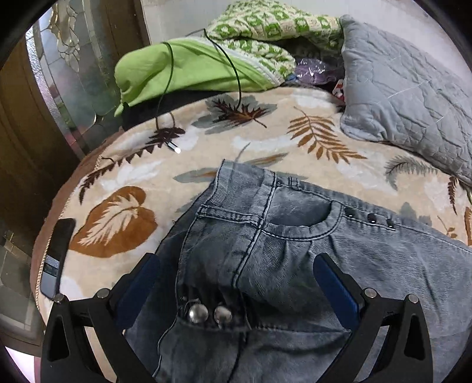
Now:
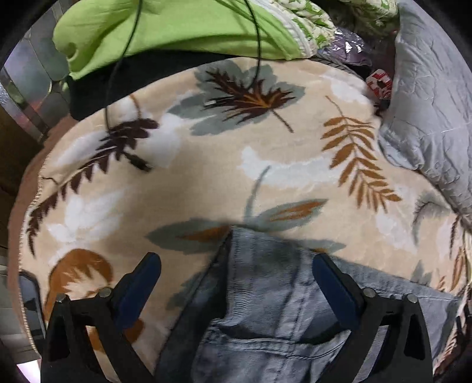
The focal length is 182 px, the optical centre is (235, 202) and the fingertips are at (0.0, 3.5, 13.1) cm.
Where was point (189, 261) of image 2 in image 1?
[197, 186]
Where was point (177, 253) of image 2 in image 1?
[190, 184]
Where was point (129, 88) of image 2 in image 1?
[168, 109]
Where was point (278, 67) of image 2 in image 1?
[258, 95]
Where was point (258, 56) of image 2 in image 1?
[239, 87]
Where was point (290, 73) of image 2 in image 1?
[267, 97]
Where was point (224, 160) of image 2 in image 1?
[223, 142]
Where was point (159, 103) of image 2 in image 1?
[186, 117]
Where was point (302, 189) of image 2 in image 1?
[270, 150]
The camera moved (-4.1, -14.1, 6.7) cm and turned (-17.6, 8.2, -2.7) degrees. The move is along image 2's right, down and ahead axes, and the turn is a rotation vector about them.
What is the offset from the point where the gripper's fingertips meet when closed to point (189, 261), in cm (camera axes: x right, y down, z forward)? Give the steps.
Same point in image 1: (197, 186)
Lens distortion: small
Corrected for the turn = (197, 186) rotated by (17.6, -8.2, 2.7) degrees = (166, 121)
Parallax in y = 121 - 261 = -140 px
Pixels from centre = 121 - 202 = -81 px
Depth = (focal length * move down - pixels from centre * move ahead) / parallax = (182 * (-14.1) - (-81) * 6.7) / (-140) = (-2566.2 - (-542.7)) / (-140) = -2023.5 / (-140) = 14.5 cm
Right of the camera: about -3.9 cm
Down from the camera: about 5.0 cm
Offset = (right, down, depth) - fingertips = (-3.9, 5.0, 14.5) - (0.0, 3.5, 13.1) = (-3.9, 1.5, 1.4) cm
Is that point where the fingertips would close? no
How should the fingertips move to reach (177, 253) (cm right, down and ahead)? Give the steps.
Same point in image 1: (190, 184)
Lens distortion: small
Corrected for the turn = (190, 184) rotated by (17.6, -8.2, 2.7) degrees = (158, 118)
Parallax in y = 118 - 253 = -135 px
Pixels from centre = 118 - 202 = -84 px
Depth = (focal length * move down - pixels from centre * move ahead) / parallax = (182 * (-14.1) - (-84) * 6.7) / (-135) = (-2566.2 - (-562.8)) / (-135) = -2003.4 / (-135) = 14.8 cm
Right of the camera: about -5.1 cm
Down from the camera: about 4.5 cm
Offset = (right, down, depth) - fingertips = (-5.1, 4.5, 14.8) - (0.0, 3.5, 13.1) = (-5.1, 1.0, 1.7) cm
Is that point where the fingertips would close? no
